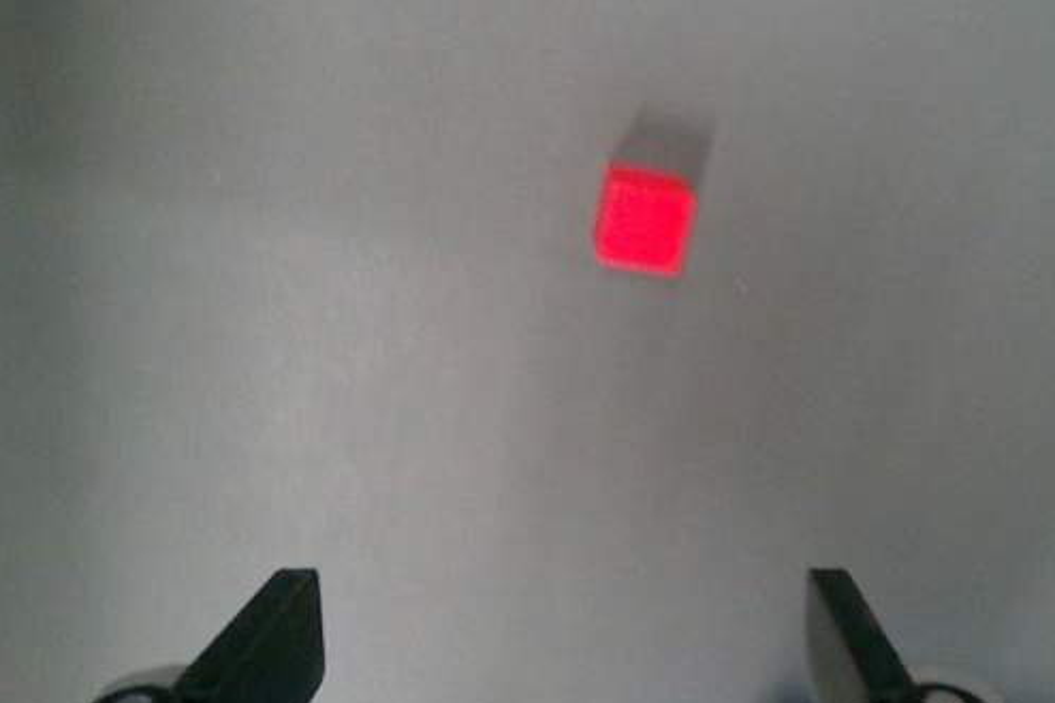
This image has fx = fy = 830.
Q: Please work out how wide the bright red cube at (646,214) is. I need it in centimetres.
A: 3.9 centimetres
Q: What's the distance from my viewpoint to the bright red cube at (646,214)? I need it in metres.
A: 0.349 metres
